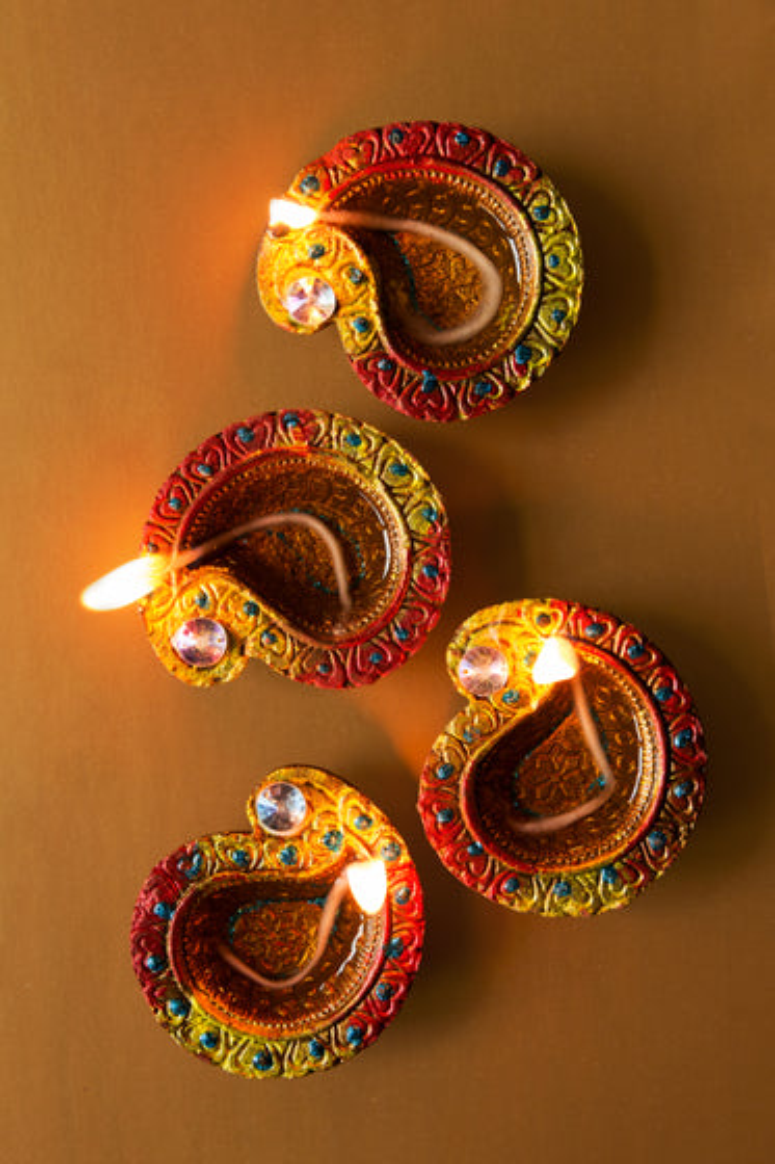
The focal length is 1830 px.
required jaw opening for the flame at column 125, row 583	0.4 inches.
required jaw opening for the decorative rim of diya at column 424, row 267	2.9 inches.
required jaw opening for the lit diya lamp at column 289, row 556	2.6 inches.
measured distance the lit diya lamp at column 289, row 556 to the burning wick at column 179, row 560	1.1 inches.
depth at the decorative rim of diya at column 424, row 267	17.6 inches.
